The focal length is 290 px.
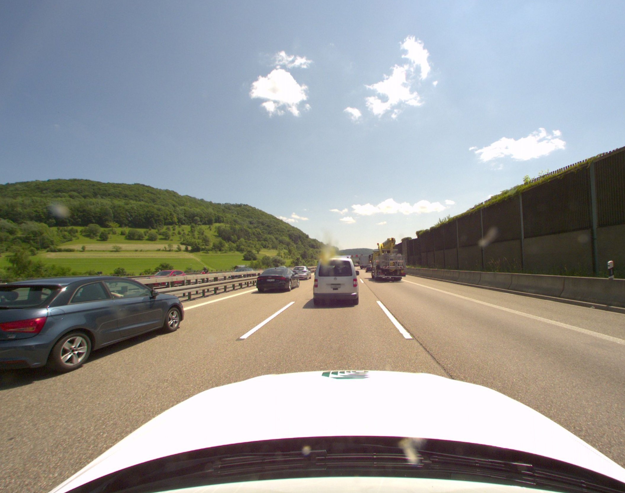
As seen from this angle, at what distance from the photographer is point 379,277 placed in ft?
83.7

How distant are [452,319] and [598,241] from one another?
874 centimetres

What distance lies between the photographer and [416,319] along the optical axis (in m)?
7.41

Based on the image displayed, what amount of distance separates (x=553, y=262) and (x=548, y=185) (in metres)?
3.86

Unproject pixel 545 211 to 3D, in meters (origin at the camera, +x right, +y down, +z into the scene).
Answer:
(12.02, -1.79, 13.72)

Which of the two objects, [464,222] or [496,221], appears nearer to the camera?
[496,221]

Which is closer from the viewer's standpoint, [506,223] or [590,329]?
[590,329]

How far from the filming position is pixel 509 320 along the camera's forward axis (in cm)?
681

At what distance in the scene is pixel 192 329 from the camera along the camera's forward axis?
23.5 feet

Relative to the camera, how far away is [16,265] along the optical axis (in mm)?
61736

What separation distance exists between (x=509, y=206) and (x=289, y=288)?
14602 millimetres

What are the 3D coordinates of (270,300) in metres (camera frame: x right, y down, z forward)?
(-1.83, 2.40, 12.99)

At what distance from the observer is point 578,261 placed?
11555 millimetres

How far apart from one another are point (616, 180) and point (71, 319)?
641 inches

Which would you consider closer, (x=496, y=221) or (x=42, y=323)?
(x=42, y=323)

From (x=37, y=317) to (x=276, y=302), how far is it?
8.23 meters

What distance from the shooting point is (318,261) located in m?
10.6

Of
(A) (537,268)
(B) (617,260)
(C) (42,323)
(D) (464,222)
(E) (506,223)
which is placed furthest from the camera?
(D) (464,222)

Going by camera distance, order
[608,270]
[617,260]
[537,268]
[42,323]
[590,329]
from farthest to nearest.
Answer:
[537,268] → [617,260] → [608,270] → [590,329] → [42,323]

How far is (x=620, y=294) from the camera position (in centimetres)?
777

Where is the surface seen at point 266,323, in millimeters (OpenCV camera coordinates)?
(-1181, 2039, 7720)

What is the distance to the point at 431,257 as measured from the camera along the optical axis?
3450cm

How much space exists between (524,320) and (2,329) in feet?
32.0
